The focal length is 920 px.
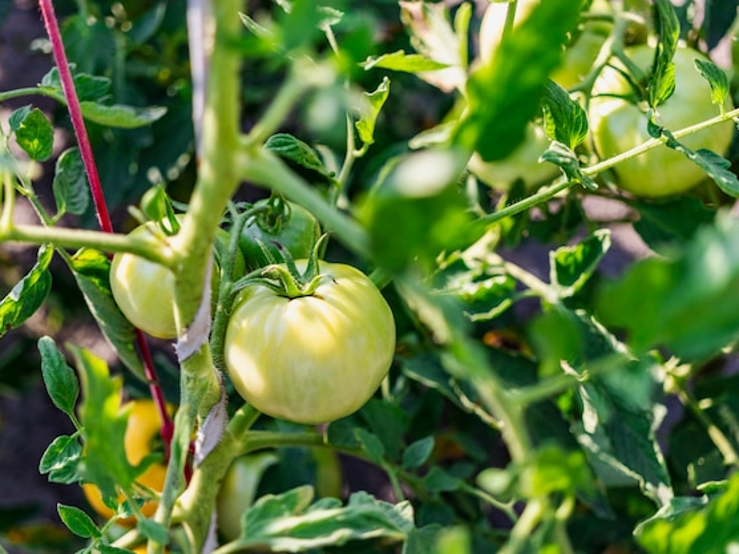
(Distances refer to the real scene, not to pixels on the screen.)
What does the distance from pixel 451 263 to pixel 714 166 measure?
178 mm

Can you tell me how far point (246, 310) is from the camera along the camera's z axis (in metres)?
0.37

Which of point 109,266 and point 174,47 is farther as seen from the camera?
point 174,47

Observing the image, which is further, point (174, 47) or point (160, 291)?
point (174, 47)

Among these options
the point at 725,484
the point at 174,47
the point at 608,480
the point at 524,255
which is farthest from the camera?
the point at 524,255

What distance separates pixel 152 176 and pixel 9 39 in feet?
1.62

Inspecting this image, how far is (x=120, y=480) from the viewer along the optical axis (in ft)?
0.90

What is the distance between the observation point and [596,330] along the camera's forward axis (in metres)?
0.51

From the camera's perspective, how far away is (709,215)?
55cm

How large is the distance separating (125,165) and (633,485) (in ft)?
1.54

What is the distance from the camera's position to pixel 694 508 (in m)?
0.38

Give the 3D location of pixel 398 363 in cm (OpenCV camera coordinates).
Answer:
(2, 7, 76)

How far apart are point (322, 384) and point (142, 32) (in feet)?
1.59

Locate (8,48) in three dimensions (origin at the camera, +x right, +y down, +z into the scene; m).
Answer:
(-0.46, -0.29, 1.16)

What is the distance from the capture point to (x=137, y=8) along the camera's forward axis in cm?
83

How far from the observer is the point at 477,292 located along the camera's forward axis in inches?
19.8

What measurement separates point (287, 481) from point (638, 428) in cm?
23

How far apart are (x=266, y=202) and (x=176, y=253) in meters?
0.13

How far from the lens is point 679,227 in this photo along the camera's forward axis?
56 cm

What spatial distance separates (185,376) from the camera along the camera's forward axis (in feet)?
1.16

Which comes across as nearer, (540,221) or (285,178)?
(285,178)

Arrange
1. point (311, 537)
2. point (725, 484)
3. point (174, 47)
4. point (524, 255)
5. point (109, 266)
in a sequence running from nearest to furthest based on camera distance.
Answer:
point (311, 537) < point (725, 484) < point (109, 266) < point (174, 47) < point (524, 255)

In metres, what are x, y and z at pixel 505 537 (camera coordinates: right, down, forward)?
(0.09, 0.18, 0.62)
